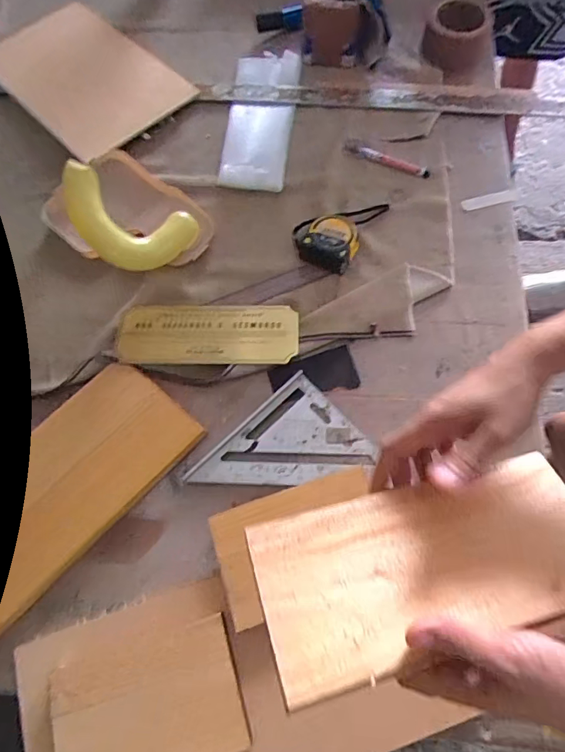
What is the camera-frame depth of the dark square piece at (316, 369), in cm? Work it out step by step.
Edge pixels: (271, 390), (355, 364)
True size across the view ≈ 10.5 cm
Size in pixels = √((355 − 271)² + (390 − 364)²) = 88 px
Focal length ≈ 470 px
Distance from the camera = focal length × true size / size in pixels = 470 × 10.5 / 88 = 56.1 cm
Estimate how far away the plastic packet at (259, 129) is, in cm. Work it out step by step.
Edge pixels: (270, 56), (249, 190)
True size across the view ≈ 20.6 cm
Size in pixels = √((270 − 249)² + (190 − 56)²) = 136 px
Distance from the camera = focal length × true size / size in pixels = 470 × 20.6 / 136 = 71.2 cm
